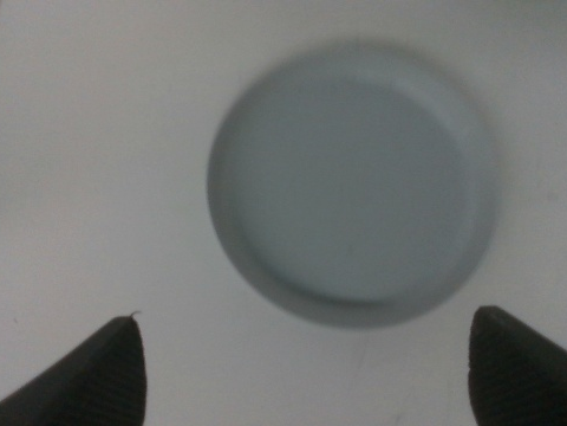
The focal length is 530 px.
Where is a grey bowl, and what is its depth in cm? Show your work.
Location: (351, 194)
Endpoints: (207, 184), (495, 184)
Apparent size = 495 − 207 = 288 px
Real size ≈ 18.6 cm
Depth = focal length × real size / apparent size = 530 × 18.6 / 288 = 34.2 cm
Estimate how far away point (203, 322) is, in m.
0.328
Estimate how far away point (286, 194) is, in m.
0.338
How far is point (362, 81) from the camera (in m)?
0.349
